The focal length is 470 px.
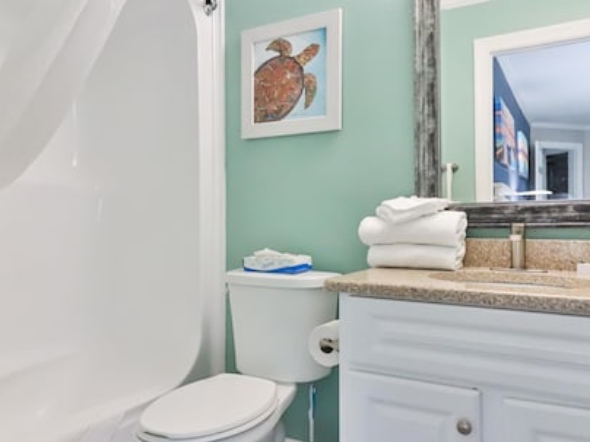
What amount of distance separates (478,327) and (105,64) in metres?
2.09

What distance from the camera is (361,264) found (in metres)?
1.80

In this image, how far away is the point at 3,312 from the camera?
1.93 meters

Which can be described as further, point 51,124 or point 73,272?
point 73,272

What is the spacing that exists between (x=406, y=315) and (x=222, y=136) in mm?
1292

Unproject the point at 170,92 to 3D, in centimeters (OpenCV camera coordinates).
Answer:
(-56, -58, 212)

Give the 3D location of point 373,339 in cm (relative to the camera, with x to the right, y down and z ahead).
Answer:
(20, 31, 120)

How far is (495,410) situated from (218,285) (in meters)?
1.33

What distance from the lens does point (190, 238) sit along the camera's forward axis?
205cm

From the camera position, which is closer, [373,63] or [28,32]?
[28,32]

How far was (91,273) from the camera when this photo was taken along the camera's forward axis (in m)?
2.25

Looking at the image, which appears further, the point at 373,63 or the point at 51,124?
the point at 373,63

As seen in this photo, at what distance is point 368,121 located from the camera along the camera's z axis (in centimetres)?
177

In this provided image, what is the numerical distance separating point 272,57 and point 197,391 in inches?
53.3

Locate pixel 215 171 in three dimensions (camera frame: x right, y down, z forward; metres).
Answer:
(-0.35, -0.22, 2.08)

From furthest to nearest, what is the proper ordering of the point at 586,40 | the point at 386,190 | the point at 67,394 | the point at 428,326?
the point at 67,394
the point at 386,190
the point at 586,40
the point at 428,326

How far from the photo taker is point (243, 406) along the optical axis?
4.56ft

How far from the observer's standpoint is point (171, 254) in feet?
6.92

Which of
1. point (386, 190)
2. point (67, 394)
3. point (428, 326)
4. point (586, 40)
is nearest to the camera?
point (428, 326)

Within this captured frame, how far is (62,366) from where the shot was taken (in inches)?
82.4

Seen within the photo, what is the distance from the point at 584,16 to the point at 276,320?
4.52 feet

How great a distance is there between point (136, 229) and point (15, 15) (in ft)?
3.63

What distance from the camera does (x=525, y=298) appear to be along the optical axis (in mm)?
999
